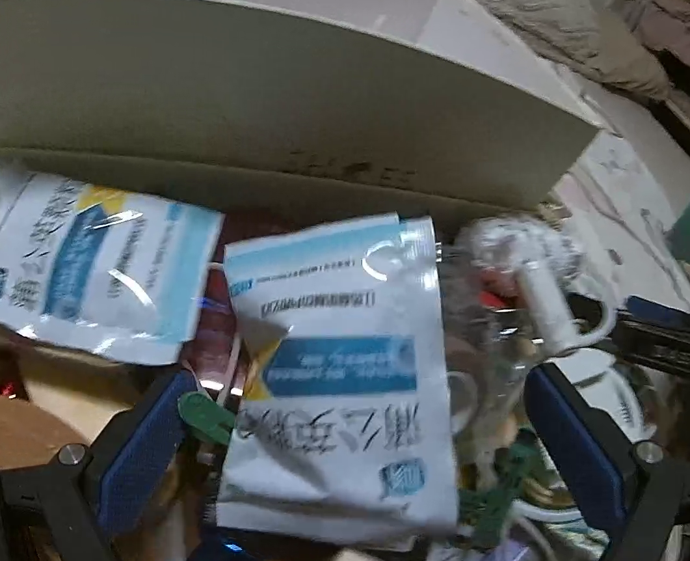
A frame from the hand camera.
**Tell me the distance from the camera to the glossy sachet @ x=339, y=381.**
~100 millimeters.

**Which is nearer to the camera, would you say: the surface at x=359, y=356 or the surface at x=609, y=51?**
The surface at x=359, y=356.

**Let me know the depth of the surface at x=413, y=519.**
~91 millimeters.

